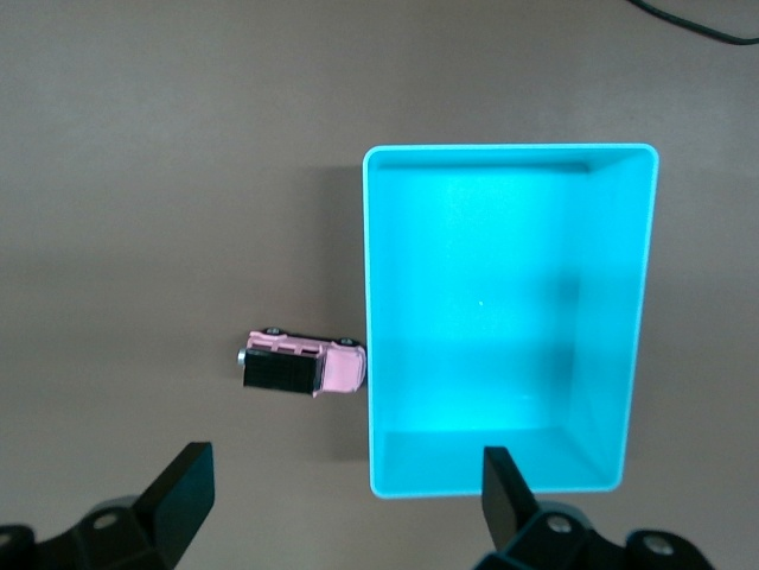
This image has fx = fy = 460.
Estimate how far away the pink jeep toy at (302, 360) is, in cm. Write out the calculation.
Actual size ≈ 5.8 cm
Edges: (298, 391), (306, 336)
Apparent size = √((306 − 298)² + (391 − 336)²) = 56 px
Depth = focal length × actual size ÷ apparent size = 460 × 5.8 ÷ 56 = 47.6 cm
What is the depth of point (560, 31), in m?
0.447
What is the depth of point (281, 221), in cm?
47.8
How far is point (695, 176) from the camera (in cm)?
47.9
